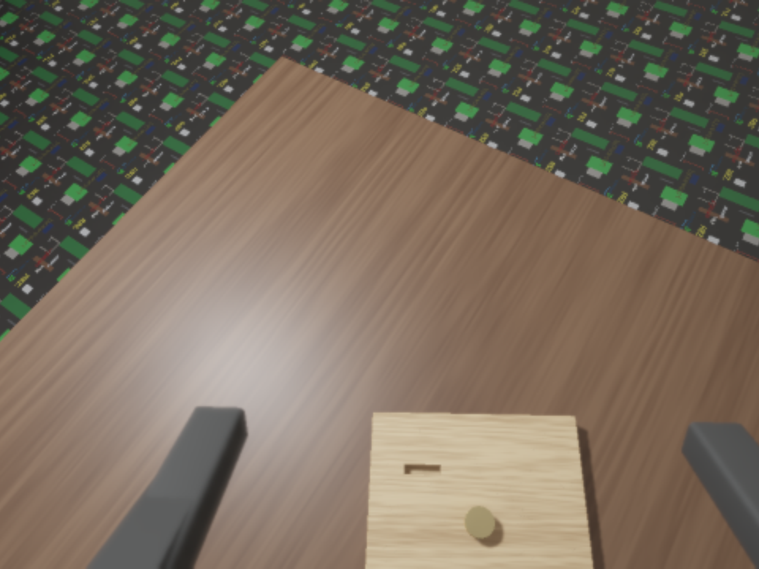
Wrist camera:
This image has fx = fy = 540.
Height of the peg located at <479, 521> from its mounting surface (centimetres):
0.9
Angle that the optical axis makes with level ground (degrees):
63
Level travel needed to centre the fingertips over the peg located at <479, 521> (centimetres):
1.9
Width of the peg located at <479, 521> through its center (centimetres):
1.5
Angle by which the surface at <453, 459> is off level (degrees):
0
